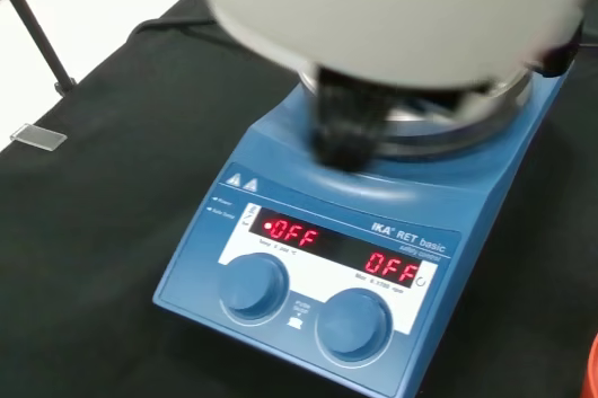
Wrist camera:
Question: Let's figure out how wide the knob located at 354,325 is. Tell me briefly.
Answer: 1.5 inches

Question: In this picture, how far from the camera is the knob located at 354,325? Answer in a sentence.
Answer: It's roughly 13.5 inches from the lens.

